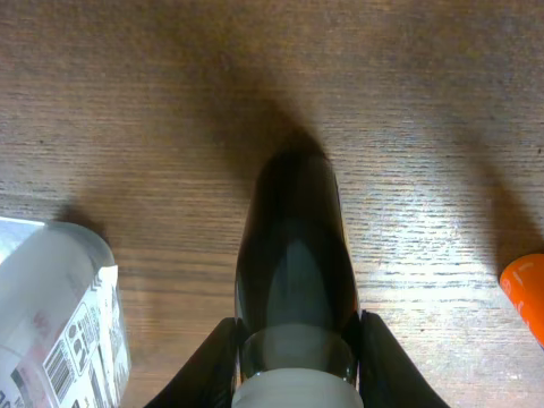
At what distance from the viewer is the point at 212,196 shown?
159 mm

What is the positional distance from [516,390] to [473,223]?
0.139 meters

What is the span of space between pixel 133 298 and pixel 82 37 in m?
0.126

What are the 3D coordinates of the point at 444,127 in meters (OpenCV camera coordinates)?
(0.066, -0.029, 0.138)

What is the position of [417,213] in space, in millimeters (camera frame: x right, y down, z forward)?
(64, 4, 159)

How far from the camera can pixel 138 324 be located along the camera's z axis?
0.204 meters

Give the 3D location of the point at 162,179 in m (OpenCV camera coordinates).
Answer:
(-0.046, -0.010, 0.156)

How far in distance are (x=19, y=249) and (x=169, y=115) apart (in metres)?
0.082

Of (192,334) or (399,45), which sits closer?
(399,45)

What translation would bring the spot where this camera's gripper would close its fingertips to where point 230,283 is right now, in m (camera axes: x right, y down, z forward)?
(-0.023, 0.005, 0.091)

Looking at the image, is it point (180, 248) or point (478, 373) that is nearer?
point (180, 248)

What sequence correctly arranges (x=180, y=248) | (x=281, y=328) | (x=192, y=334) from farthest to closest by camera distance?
1. (x=192, y=334)
2. (x=180, y=248)
3. (x=281, y=328)

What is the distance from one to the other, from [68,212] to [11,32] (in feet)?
0.243

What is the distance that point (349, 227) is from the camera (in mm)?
164

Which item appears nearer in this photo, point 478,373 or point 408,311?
point 408,311

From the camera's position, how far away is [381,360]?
70 mm

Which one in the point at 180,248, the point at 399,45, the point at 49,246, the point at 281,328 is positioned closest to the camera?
the point at 281,328

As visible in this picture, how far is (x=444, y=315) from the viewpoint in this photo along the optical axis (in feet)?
0.627

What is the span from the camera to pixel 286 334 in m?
0.077

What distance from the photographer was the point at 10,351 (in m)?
0.114

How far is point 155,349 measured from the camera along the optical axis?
21.5 cm

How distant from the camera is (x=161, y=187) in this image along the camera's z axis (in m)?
0.158

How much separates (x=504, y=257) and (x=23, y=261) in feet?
0.680

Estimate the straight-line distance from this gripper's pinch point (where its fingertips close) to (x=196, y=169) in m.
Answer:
0.083

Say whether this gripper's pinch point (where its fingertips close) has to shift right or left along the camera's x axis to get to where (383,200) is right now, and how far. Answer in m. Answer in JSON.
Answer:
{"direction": "right", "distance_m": 0.045}

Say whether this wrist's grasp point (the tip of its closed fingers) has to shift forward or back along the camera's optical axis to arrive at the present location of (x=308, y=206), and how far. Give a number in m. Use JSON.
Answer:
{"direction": "forward", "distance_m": 0.019}
